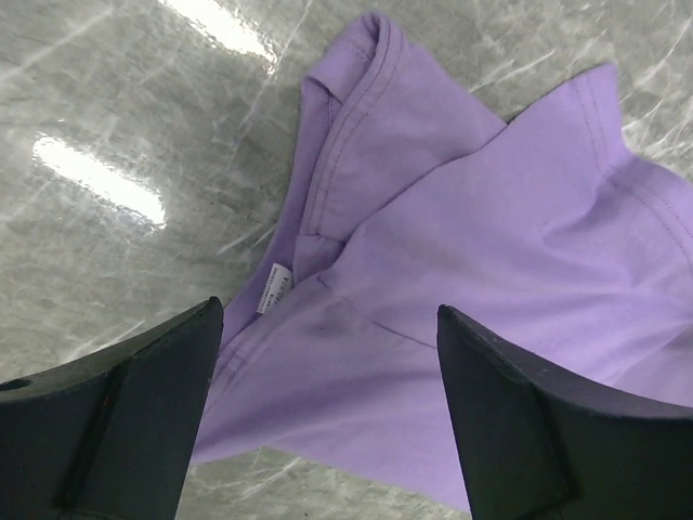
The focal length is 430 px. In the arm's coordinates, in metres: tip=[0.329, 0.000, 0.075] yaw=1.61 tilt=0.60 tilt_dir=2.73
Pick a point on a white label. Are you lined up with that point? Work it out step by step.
White label: at (279, 282)
Going straight down, the gripper lands at: (297, 256)
Offset right in the picture ≈ -0.010 m
Offset up in the picture ≈ -0.013 m
Picture right, in the arm's axes = (cos(yaw), sin(yaw)) = (cos(1.61), sin(1.61)) = (-0.039, 0.999)
Picture up, in the arm's axes = (-sin(yaw), cos(yaw)) = (-0.999, -0.039)
Move = offset right × picture right + offset up × picture up = -0.010 × (-0.039, 0.999) + (-0.013) × (-0.999, -0.039) = (0.013, -0.009) m
New position = tip + move = (0.329, 0.000) + (0.013, -0.009) = (0.342, -0.009) m
Distance to move = √(0.013² + (-0.009)²) = 0.016 m
Lined up (within 0.02 m)? 0.016 < 0.02, so yes
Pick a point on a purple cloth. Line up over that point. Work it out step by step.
Purple cloth: at (531, 224)
Going straight down, the gripper lands at: (297, 256)
Offset right in the picture ≈ 0.129 m
Offset up in the picture ≈ 0.008 m
Picture right, in the arm's axes = (cos(yaw), sin(yaw)) = (cos(1.61), sin(1.61)) = (-0.039, 0.999)
Picture up, in the arm's axes = (-sin(yaw), cos(yaw)) = (-0.999, -0.039)
Move = offset right × picture right + offset up × picture up = 0.129 × (-0.039, 0.999) + 0.008 × (-0.999, -0.039) = (-0.013, 0.129) m
New position = tip + move = (0.329, 0.000) + (-0.013, 0.129) = (0.316, 0.129) m
Distance to move = √((-0.013)² + 0.129²) = 0.130 m
Lined up already (within 0.02 m)? 0.130 ≥ 0.02, so no
